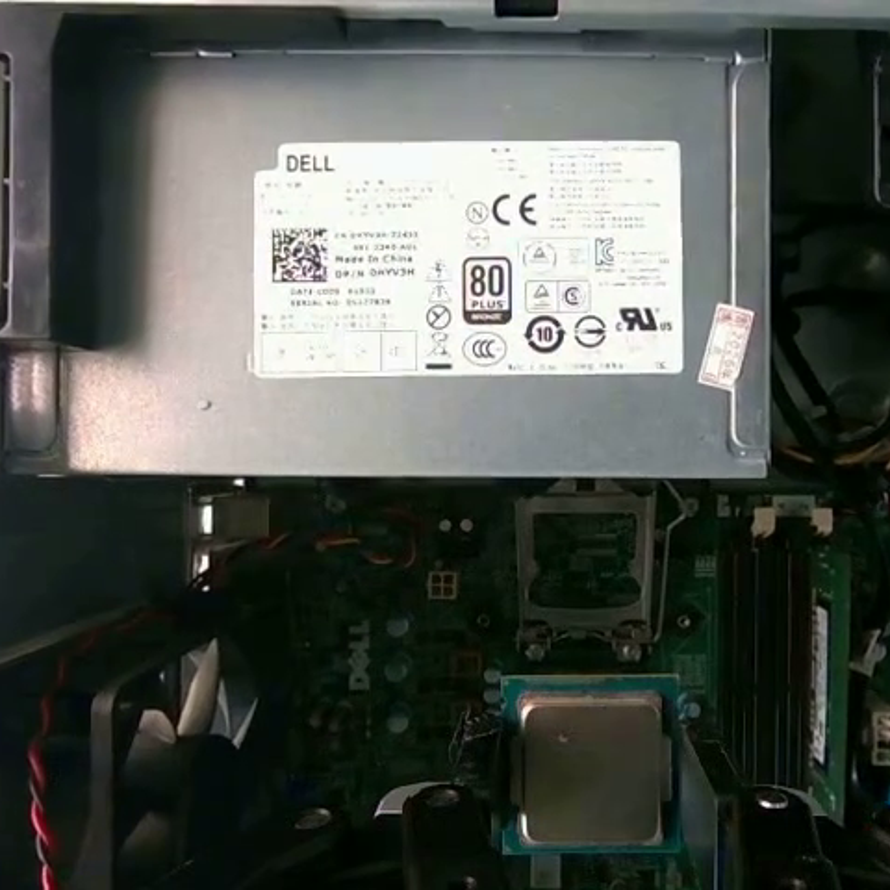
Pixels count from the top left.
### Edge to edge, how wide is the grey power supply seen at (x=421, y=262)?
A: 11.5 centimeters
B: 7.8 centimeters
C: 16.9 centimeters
B

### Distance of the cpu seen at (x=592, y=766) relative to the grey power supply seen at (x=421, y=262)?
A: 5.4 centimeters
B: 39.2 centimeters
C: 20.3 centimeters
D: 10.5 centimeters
D

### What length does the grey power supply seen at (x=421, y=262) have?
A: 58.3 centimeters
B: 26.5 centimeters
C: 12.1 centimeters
C

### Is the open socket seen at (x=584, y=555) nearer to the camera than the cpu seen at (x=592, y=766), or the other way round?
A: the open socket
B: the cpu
B

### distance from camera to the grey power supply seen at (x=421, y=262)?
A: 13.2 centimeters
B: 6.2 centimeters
A

